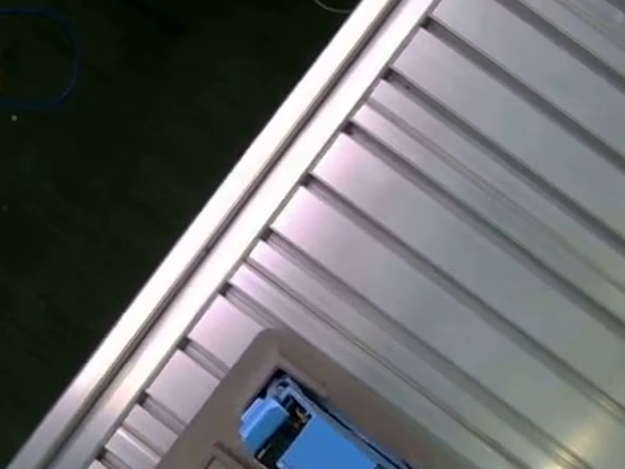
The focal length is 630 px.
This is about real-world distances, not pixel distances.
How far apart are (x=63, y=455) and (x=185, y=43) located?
102.8 cm

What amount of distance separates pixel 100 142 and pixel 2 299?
35.0 cm

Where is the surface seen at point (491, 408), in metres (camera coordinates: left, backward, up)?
(-0.103, -0.357, -0.100)

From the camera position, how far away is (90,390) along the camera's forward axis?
0.35 m

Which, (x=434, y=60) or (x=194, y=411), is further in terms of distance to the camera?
(x=434, y=60)

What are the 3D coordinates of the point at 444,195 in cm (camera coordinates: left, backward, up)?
(-7.7, -37.5, 2.2)

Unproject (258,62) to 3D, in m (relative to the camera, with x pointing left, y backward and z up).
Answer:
(0.107, -1.238, 0.330)

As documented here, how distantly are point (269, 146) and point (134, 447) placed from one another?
191 millimetres

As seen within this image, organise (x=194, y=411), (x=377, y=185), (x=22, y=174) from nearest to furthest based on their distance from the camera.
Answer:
1. (x=194, y=411)
2. (x=377, y=185)
3. (x=22, y=174)

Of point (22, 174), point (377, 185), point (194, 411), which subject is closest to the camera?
point (194, 411)

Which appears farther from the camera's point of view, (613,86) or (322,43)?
(322,43)

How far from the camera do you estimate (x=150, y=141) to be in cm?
120.0

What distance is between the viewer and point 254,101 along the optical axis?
48.20 inches

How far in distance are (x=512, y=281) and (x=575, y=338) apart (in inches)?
1.92

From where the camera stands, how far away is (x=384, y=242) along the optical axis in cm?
37.2

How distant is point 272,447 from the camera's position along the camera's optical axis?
19.7cm

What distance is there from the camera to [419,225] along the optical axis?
0.37m

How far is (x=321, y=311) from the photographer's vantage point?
0.36 m

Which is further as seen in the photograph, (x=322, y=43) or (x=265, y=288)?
(x=322, y=43)

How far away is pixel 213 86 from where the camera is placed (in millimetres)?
1225

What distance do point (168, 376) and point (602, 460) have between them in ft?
0.83

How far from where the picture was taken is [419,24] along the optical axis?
1.272ft

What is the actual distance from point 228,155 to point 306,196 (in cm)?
85.9
